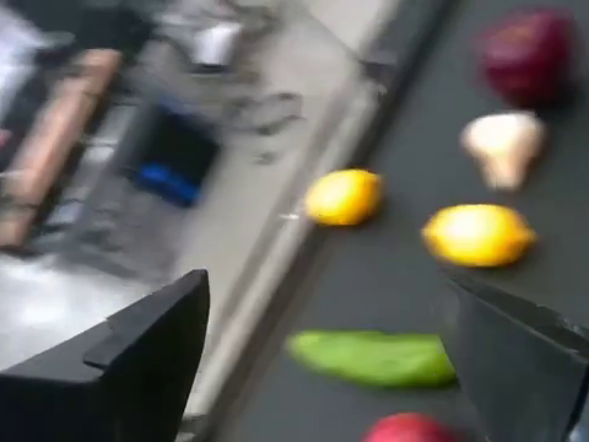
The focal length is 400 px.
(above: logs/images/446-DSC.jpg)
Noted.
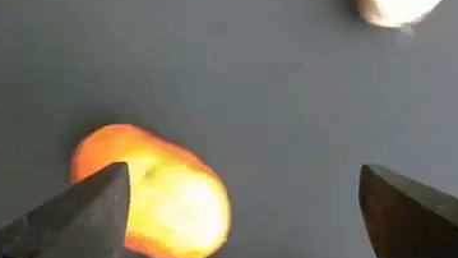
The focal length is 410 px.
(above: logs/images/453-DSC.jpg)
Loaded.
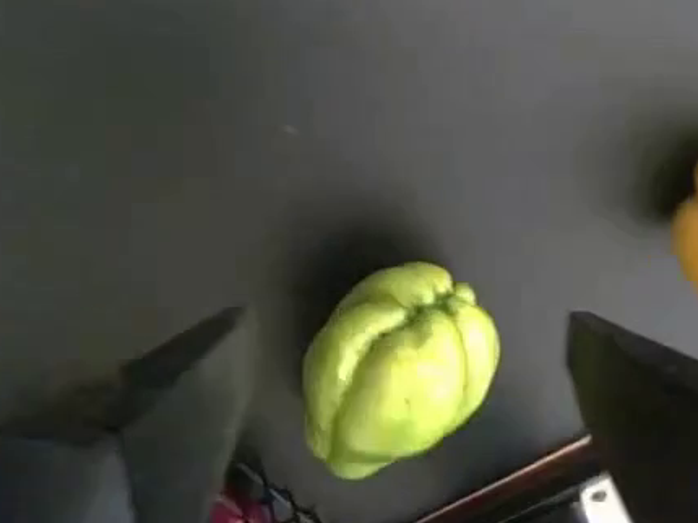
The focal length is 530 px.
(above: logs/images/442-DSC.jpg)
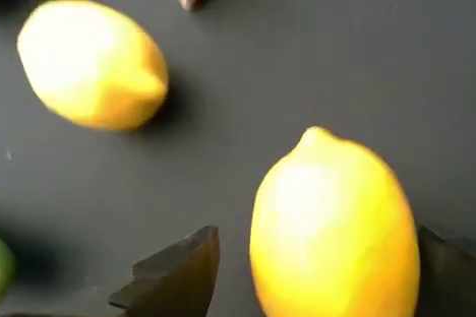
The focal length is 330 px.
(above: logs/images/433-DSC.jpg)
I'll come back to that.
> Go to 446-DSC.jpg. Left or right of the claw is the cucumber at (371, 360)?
With respect to the fingers, the cucumber at (371, 360) is located on the right.
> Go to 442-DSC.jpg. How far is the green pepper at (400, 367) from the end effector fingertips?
From the end effector fingertips to the green pepper at (400, 367) it is 1.5 inches.
